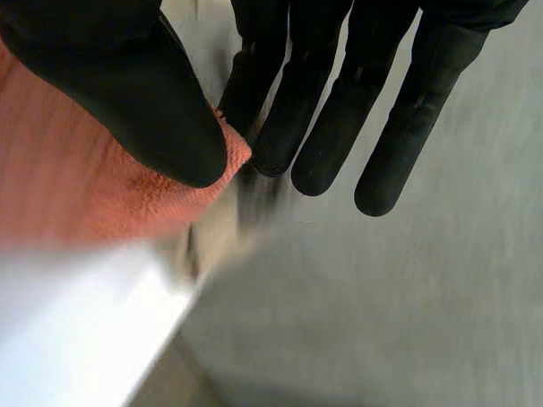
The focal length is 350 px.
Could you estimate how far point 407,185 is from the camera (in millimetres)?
677

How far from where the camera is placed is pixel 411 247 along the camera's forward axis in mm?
741

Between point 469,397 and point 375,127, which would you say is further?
point 469,397

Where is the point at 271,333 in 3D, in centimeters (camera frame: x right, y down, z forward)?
(-0.1, 37.7, 101.7)

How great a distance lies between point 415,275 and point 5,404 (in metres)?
0.75

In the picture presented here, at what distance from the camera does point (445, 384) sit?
2.959ft

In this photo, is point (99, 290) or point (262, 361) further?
point (262, 361)

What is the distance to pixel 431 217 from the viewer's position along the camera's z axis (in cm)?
69.4

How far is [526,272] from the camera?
69.0 cm

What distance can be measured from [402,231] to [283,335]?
483 millimetres

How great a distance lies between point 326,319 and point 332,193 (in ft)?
1.22

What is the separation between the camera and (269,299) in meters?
0.95

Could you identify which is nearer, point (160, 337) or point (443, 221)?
point (160, 337)

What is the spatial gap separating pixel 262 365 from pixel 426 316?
543 millimetres

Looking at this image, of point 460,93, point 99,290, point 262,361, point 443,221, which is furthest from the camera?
point 262,361

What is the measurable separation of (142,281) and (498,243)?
26.75 inches

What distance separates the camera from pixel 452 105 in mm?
587

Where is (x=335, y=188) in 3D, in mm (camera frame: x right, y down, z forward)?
(131, -30, 727)

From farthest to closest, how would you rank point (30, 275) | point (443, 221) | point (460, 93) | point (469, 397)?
1. point (469, 397)
2. point (443, 221)
3. point (460, 93)
4. point (30, 275)

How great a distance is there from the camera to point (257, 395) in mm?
1207

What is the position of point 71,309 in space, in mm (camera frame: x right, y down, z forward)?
(-118, 62, 204)

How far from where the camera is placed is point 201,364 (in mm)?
1222

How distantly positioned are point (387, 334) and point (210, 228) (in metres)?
0.78
